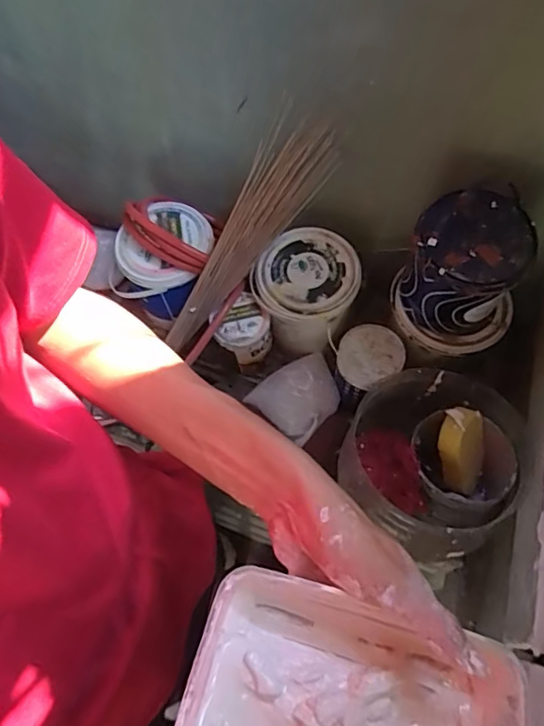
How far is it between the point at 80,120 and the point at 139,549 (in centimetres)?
83.3

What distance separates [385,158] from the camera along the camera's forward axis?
80.9 centimetres

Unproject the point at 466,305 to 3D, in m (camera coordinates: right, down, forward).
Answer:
(0.265, -0.081, 0.730)

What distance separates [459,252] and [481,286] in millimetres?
52

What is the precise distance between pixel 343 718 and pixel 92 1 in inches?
35.89

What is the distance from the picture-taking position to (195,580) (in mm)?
458

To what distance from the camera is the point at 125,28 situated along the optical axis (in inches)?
30.06

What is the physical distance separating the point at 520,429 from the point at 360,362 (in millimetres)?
249

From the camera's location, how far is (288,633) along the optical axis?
1.054 ft

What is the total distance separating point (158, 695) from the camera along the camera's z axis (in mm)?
416

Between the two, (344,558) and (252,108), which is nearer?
(344,558)

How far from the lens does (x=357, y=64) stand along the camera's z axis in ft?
2.259

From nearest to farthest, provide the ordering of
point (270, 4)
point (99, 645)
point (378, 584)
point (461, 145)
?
1. point (378, 584)
2. point (99, 645)
3. point (270, 4)
4. point (461, 145)

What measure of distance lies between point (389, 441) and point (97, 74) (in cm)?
77.2

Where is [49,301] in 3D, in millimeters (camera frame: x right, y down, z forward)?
(-151, -42, 346)

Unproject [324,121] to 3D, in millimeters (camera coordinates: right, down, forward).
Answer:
(79, -372, 789)

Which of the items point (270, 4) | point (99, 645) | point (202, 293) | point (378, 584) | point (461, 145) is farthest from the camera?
point (202, 293)

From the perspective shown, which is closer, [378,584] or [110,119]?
[378,584]

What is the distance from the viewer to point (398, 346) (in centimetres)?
85.7

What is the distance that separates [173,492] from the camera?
18.95 inches

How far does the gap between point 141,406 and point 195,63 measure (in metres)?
0.648

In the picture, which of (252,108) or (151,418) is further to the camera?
(252,108)

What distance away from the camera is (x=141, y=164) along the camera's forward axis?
0.976 m
